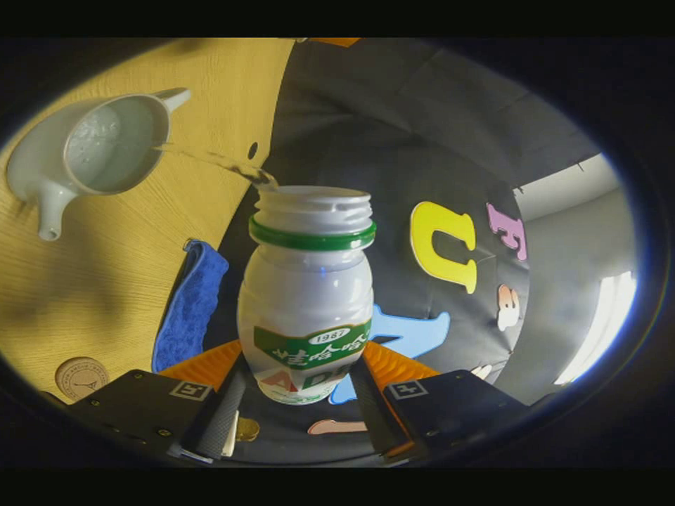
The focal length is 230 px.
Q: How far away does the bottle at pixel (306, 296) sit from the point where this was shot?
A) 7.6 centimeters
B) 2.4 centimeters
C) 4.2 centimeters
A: A
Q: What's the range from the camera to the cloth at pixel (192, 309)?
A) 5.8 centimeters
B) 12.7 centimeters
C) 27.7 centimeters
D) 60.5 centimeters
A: C
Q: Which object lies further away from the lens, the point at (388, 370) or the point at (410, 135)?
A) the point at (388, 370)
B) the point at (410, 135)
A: B
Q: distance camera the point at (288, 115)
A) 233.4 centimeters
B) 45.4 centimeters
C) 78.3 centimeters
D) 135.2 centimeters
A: B
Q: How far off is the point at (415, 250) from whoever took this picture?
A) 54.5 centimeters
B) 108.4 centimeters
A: A
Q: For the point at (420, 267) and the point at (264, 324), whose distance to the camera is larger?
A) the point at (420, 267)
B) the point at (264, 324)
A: A
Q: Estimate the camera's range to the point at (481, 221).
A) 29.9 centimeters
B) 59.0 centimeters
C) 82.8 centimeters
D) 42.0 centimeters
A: B
